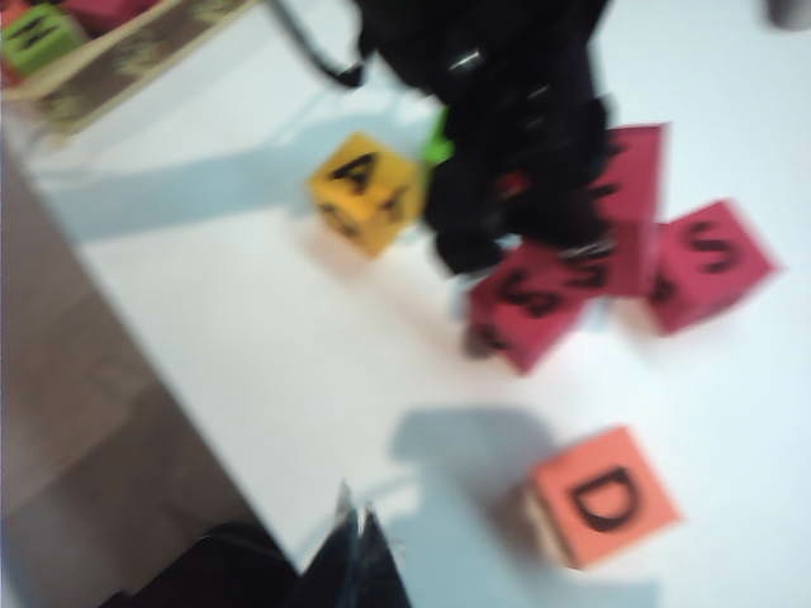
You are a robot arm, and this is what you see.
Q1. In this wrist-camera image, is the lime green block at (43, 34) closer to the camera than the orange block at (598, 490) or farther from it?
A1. farther

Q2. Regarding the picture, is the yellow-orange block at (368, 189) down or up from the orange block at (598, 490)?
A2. up

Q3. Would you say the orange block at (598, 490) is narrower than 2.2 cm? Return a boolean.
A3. False

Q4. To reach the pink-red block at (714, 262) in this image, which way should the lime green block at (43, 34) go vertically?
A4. down

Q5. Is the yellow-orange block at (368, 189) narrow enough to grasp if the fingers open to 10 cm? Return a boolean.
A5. True

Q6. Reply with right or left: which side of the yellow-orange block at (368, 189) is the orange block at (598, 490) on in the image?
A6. right

